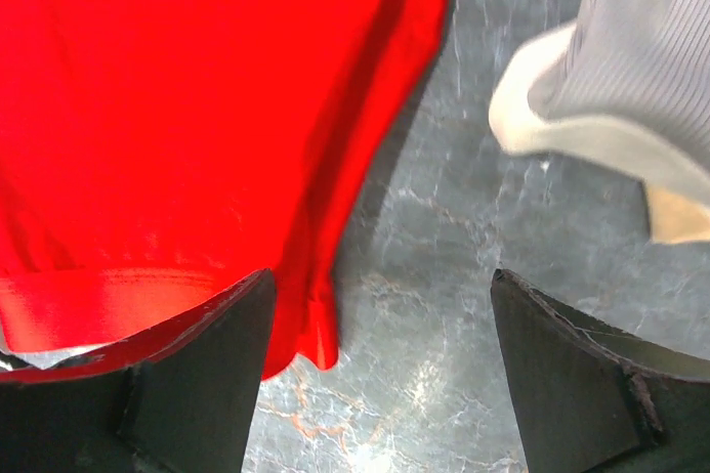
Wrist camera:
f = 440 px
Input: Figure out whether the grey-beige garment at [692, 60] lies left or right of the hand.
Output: I'd say right.
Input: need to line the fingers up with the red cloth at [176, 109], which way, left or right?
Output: Left, that's it.
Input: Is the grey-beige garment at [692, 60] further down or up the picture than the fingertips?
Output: The grey-beige garment at [692, 60] is further up in the picture.
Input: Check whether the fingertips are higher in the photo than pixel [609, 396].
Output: Yes.
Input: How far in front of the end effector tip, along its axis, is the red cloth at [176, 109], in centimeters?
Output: 7.2cm in the pointing direction.
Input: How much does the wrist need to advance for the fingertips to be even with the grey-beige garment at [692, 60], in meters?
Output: Roughly 0.023m.
